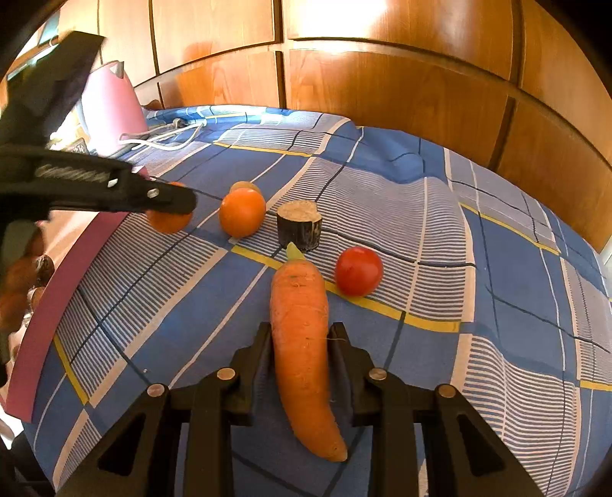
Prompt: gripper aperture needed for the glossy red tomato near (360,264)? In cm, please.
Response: 2.7 centimetres

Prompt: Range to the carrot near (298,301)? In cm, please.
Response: 10.8 centimetres

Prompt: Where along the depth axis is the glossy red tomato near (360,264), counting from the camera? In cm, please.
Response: 12.7 centimetres

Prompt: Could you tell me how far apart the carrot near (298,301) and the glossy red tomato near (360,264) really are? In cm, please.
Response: 4.3 centimetres

